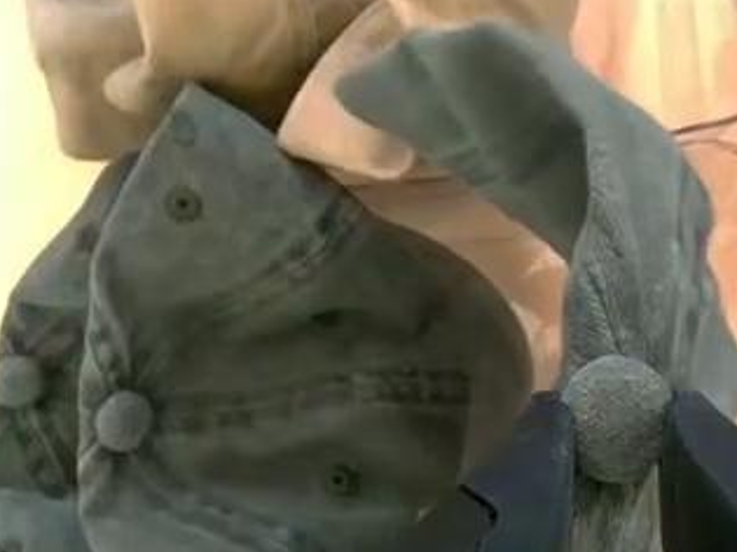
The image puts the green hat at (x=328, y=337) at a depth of 10 inches.
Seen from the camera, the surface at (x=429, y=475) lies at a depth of 10 inches.
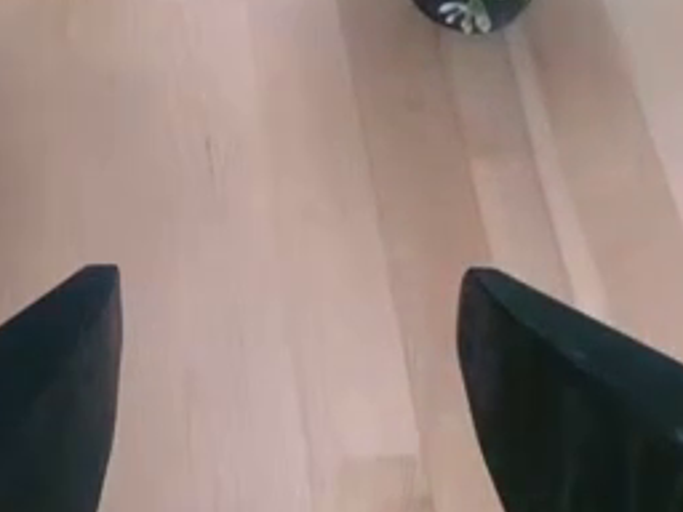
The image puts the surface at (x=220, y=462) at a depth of 14 inches.
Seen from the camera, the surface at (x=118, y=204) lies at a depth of 15 inches.
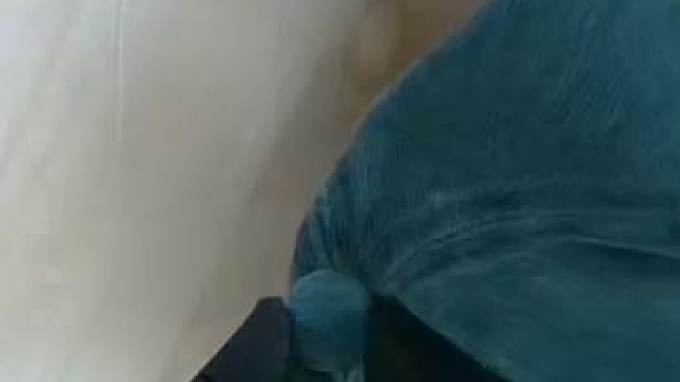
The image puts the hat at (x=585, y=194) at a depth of 4 inches.
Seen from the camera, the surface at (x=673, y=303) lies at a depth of 4 inches.
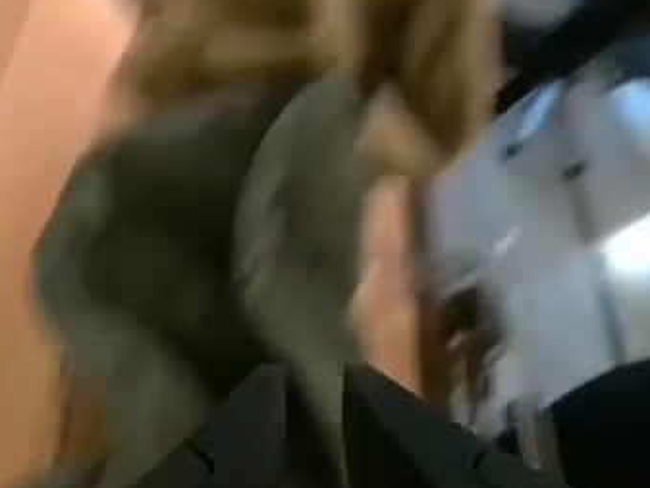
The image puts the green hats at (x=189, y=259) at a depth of 8 inches.
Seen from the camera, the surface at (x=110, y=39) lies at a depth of 18 inches.
